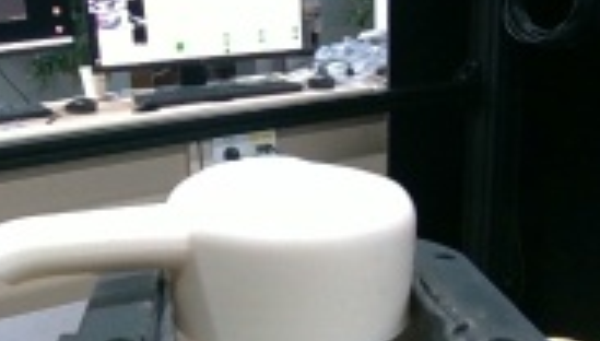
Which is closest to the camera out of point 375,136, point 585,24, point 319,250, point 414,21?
point 319,250

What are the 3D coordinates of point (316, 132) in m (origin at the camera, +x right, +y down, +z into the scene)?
(0.038, -0.095, 1.914)

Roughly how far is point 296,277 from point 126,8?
194.9 centimetres

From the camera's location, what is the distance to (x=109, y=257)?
0.079 m

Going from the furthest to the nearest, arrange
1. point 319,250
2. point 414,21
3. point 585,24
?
point 414,21 → point 585,24 → point 319,250

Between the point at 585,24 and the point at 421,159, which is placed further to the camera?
the point at 421,159

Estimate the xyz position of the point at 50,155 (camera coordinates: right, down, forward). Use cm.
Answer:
(-39.2, -2.4, 109.2)

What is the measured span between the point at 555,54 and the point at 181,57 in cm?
98.7

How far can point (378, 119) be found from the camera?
200.5 cm

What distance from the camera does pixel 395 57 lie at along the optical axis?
148.6 cm

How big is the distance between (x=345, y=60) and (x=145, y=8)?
59.2cm

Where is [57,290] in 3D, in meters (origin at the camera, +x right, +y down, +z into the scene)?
(-0.572, 0.280, 1.607)

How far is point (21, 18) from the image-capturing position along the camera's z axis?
6.178 ft

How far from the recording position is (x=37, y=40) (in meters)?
1.915

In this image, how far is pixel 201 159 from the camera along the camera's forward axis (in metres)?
1.730

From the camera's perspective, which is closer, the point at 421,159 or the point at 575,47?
the point at 575,47

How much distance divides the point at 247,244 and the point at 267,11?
6.698ft

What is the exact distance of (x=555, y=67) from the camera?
1462 millimetres

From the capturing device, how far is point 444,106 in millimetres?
1514

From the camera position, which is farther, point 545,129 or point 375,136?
point 375,136

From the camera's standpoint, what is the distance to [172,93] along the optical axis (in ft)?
6.383

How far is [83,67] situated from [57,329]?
877 millimetres

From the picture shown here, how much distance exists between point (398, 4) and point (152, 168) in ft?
2.171
